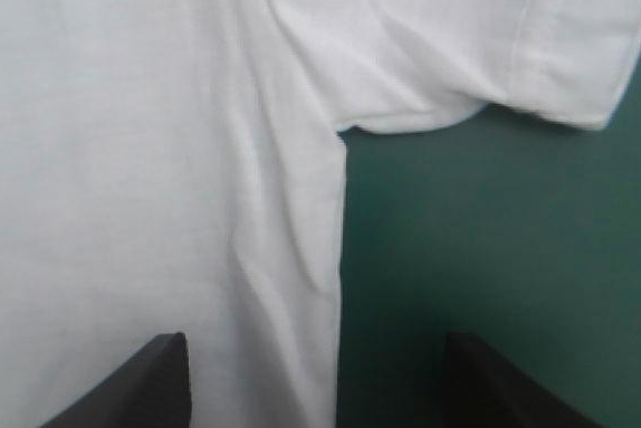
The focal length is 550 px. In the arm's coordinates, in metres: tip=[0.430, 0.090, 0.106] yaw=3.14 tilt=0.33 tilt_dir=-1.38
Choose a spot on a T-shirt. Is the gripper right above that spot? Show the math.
T-shirt: pixel (146, 148)
Spot straight below the gripper: (314, 361)
Gap right in the image ≈ -0.038 m
Gap up in the image ≈ 0.050 m
Image right, in the arm's axes = (cos(yaw), sin(yaw)) = (cos(3.14), sin(3.14)) = (-1.000, 0.002)
Image up, in the arm's axes = (-sin(yaw), cos(yaw)) = (-0.002, -1.000)
Move = gap right × image right + gap up × image up = -0.038 × (-1.000, 0.002) + 0.050 × (-0.002, -1.000) = (0.038, -0.050) m
Target = tip + move = (0.430, 0.090) + (0.038, -0.050) = (0.468, 0.040) m
Distance to move = √(0.038² + (-0.050)²) = 0.063 m
Lined up (within 0.02 m)? 0.063 ≥ 0.02, so no
